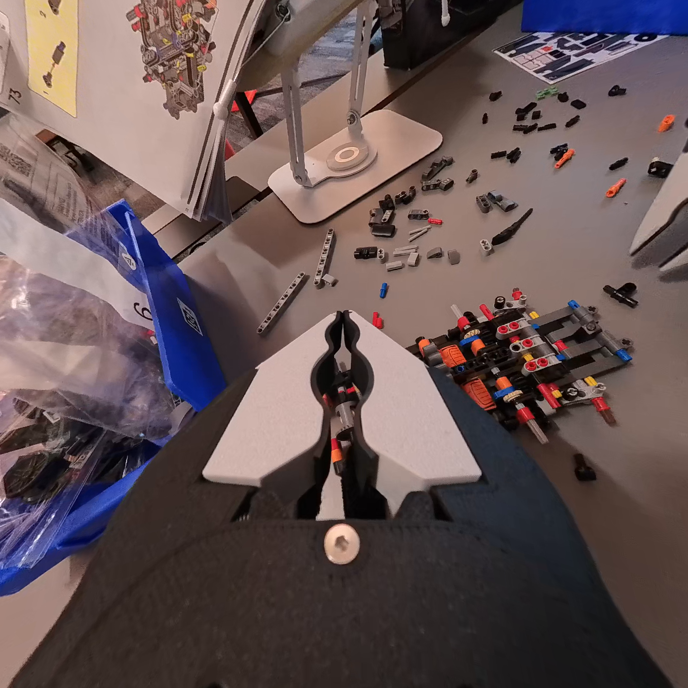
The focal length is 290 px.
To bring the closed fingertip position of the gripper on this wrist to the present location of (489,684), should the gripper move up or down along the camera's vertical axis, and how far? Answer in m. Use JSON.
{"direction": "down", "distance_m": 0.058}

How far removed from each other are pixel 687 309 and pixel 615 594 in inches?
7.95

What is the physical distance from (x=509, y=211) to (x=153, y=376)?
14.38 inches

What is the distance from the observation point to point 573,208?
0.926 ft

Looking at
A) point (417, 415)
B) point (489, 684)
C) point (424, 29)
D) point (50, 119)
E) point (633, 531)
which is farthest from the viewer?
point (424, 29)

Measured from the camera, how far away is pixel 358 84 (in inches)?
15.46

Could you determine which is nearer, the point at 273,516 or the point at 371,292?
the point at 273,516

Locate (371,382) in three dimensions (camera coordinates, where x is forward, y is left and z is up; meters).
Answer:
(0.091, -0.009, -0.012)

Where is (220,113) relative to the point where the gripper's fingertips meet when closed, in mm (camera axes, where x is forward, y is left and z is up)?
(68, 94, 160)

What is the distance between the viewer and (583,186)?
0.291 m

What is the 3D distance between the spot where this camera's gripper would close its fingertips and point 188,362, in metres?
0.142

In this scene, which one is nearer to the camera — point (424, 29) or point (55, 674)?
point (55, 674)

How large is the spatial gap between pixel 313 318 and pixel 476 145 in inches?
12.04

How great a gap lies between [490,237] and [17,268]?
357 mm

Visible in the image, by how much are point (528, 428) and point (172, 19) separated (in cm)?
37.9

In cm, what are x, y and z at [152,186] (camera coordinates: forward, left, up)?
(26.5, 17.6, 14.5)

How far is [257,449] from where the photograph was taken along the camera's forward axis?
6.9cm

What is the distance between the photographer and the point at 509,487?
6.2 cm

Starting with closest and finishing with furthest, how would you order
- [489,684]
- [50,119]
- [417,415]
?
[489,684], [417,415], [50,119]

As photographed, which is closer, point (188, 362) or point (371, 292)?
point (188, 362)

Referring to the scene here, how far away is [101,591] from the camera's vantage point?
0.047 metres

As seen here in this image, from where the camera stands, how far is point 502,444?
2.78 inches

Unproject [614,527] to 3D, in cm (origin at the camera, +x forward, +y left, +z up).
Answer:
(16.9, -15.8, -10.7)

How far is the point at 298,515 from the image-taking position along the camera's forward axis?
212mm

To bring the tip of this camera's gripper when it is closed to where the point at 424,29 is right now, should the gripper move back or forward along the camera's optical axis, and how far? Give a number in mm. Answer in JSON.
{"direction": "forward", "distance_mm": 323}

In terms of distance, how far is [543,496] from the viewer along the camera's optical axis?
0.060 metres

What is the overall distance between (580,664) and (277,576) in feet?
0.139
